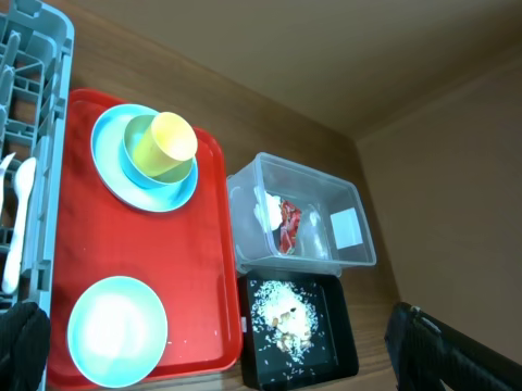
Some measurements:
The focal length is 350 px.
Direction to move the gripper sideways, toward the yellow cup: left.
Between the pale blue bowl at pixel (116, 325) and the red tray at pixel (168, 249), the object the gripper's fingertips would have to travel farther to reach is the red tray.
Vertical direction in the photo, the yellow cup to the red tray at pixel (168, 249): down.
